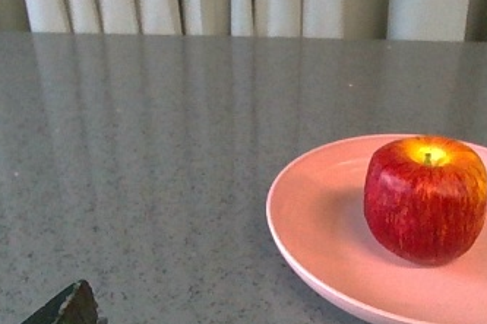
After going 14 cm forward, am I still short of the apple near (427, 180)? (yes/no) Yes
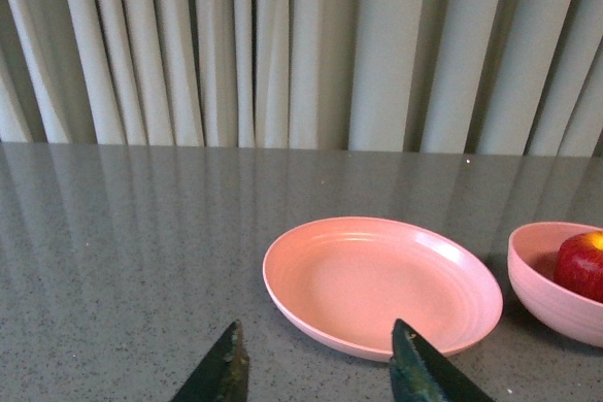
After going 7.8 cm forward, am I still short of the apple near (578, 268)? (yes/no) Yes
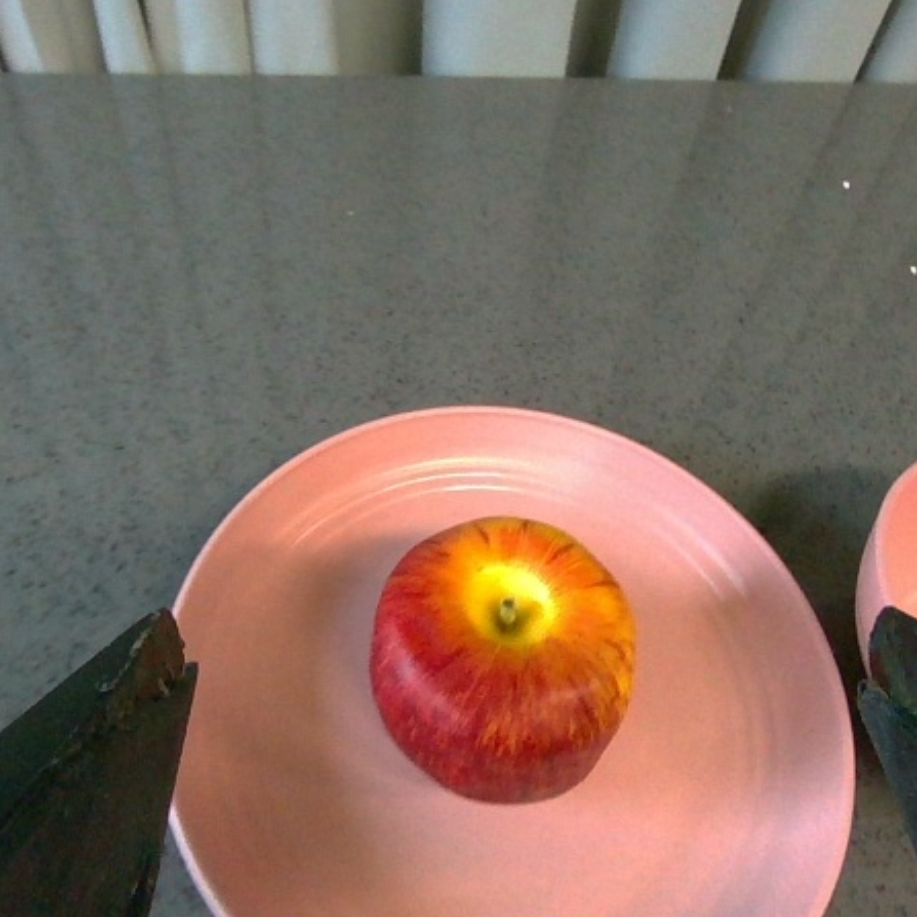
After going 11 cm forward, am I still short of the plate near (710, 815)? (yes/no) No
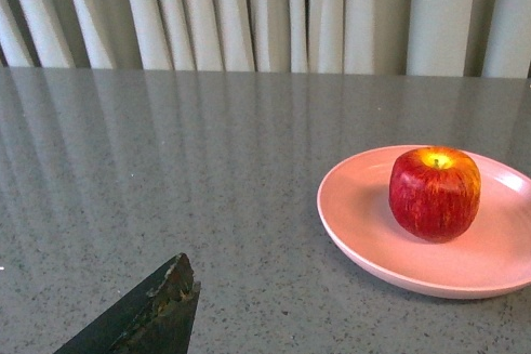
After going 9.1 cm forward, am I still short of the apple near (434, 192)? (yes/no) Yes
